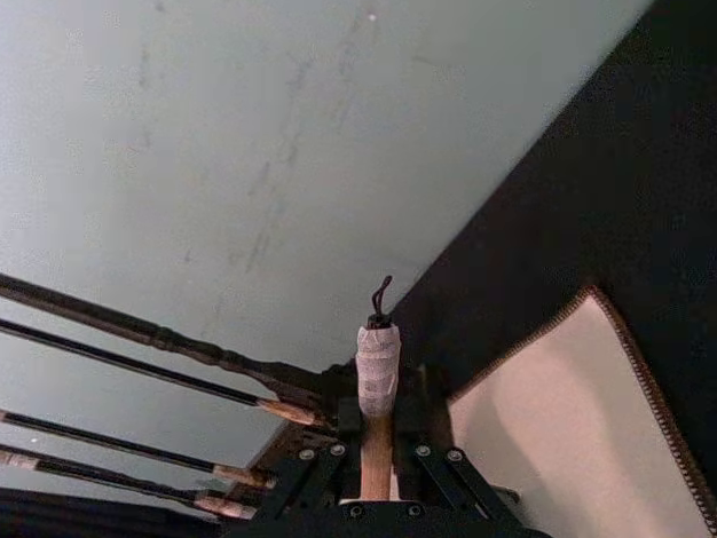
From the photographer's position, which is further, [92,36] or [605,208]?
[92,36]

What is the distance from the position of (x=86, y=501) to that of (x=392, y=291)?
915 millimetres

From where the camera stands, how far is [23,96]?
1.121ft

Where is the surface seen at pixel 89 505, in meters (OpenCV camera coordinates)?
(-0.577, 0.509, 0.959)

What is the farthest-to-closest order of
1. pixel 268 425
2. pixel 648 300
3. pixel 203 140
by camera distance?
pixel 268 425 → pixel 203 140 → pixel 648 300

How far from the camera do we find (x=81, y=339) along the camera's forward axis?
0.56m

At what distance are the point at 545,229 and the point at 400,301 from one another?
0.21 metres

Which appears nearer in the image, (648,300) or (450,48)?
(648,300)

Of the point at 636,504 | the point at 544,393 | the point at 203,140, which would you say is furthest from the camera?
the point at 203,140

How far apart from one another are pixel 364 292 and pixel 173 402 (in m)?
0.38

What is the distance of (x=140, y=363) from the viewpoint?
265 mm

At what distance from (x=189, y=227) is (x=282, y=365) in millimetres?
211

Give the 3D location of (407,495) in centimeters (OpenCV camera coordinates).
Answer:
(1.4, 6.7, 13.4)

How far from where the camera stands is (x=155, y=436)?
30.01 inches

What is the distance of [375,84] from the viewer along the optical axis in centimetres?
33.0

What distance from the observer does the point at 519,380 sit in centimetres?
27.3

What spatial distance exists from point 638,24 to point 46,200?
0.49 m

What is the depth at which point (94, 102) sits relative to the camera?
1.128 ft

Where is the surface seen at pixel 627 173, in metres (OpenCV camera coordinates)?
(0.152, -0.054, 0.254)

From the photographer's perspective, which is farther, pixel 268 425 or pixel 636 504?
pixel 268 425

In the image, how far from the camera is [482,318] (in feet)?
1.10

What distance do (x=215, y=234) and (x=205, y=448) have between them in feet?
1.69

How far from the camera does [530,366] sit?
0.27 metres
